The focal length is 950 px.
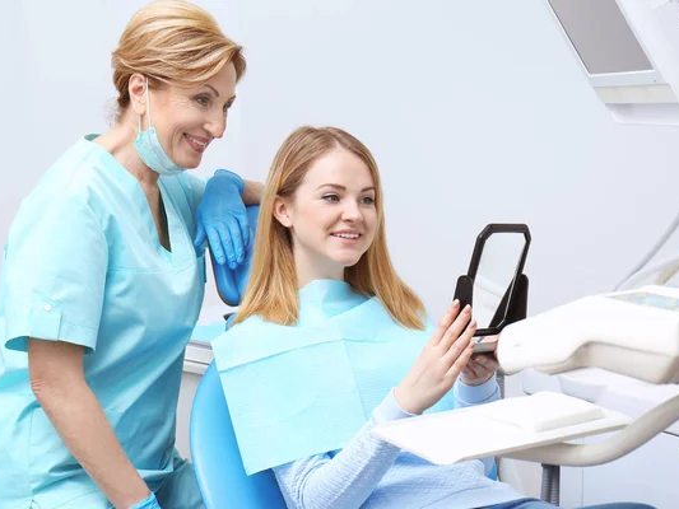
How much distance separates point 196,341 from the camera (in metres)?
2.31

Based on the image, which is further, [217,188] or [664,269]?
[217,188]

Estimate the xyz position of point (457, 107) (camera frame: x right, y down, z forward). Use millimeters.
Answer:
(313, -388, 2500)

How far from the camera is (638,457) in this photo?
168 centimetres

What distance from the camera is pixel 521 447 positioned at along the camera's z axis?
3.24ft

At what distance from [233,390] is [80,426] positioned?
0.80 feet

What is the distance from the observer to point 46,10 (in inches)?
112

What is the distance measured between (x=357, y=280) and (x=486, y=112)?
2.80 ft

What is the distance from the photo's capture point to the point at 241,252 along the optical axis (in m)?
1.76

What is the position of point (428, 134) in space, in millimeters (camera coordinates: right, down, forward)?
(243, -328, 2583)

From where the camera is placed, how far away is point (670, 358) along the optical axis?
2.71 feet

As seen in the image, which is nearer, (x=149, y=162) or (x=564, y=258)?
(x=149, y=162)

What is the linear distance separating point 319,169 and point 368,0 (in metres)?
1.19

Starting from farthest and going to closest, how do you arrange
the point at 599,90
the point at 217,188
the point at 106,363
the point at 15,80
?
the point at 15,80 > the point at 217,188 > the point at 106,363 > the point at 599,90

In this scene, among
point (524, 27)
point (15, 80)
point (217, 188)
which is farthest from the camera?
point (15, 80)

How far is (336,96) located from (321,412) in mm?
1466

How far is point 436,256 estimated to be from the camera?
8.61 ft

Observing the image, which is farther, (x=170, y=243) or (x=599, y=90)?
(x=170, y=243)

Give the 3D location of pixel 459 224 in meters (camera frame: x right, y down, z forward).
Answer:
(0.32, -0.08, 2.55)

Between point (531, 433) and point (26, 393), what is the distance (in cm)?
92

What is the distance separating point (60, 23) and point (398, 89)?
106 cm

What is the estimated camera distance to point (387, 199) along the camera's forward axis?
8.91ft

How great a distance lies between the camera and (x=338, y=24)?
278cm
